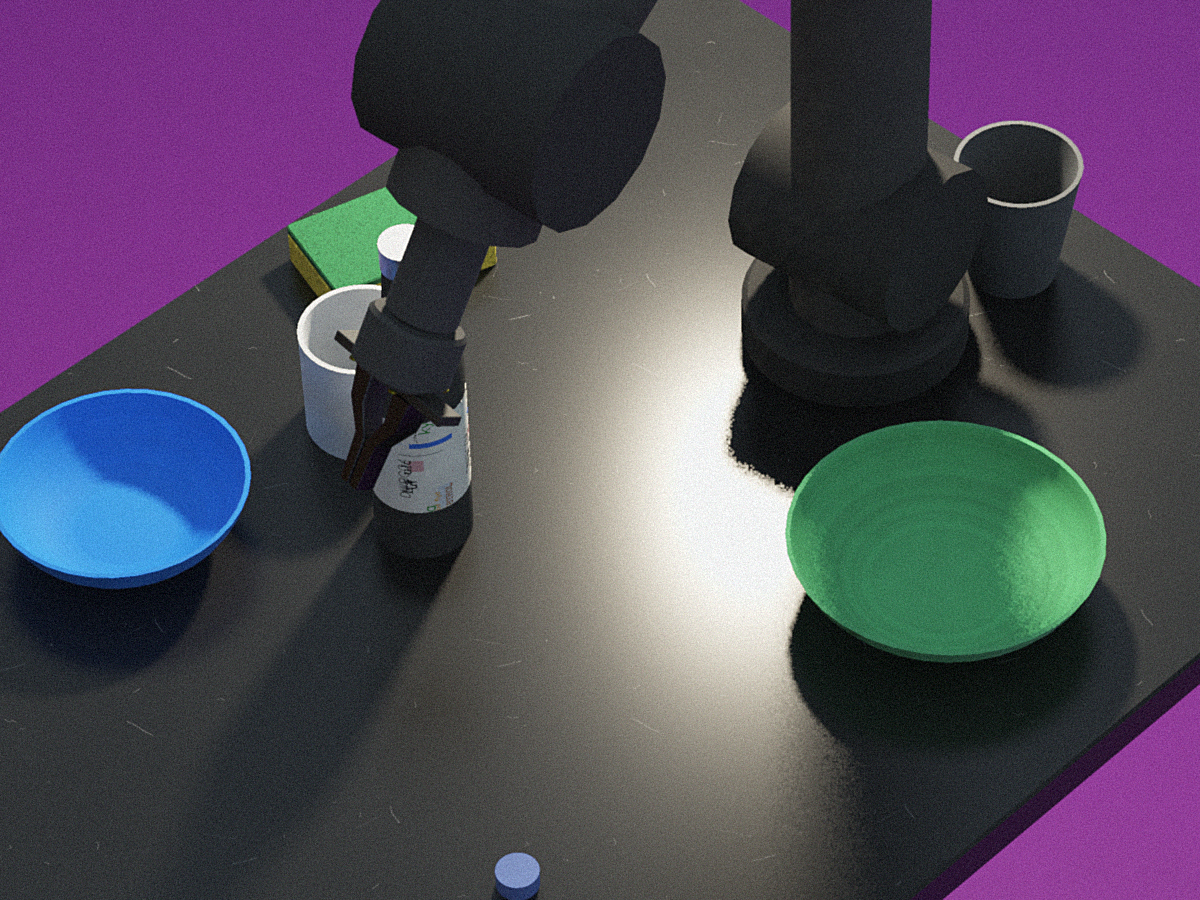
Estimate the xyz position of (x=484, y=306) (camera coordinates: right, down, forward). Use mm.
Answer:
(-73, -91, 2673)

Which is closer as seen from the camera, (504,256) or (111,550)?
(111,550)

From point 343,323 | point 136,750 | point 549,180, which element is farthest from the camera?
point 343,323

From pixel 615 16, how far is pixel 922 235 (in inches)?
17.95

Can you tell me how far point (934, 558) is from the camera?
8.230 feet

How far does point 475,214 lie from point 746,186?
0.462 metres

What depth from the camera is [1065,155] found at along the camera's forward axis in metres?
2.643

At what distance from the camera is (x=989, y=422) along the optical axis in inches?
102.07

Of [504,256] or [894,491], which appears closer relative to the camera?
[894,491]

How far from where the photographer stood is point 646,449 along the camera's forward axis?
8.471ft

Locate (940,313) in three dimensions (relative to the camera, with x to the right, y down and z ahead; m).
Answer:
(0.211, -0.085, 2.610)

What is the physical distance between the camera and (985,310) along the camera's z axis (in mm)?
2662

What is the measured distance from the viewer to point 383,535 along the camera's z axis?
8.282 ft

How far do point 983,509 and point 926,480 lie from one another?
39 mm

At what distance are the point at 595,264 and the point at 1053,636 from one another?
42.1 cm

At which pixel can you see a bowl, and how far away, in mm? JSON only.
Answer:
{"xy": [122, 487], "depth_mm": 2562}

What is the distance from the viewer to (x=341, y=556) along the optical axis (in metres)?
2.524

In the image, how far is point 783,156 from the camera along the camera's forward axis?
2.546 metres
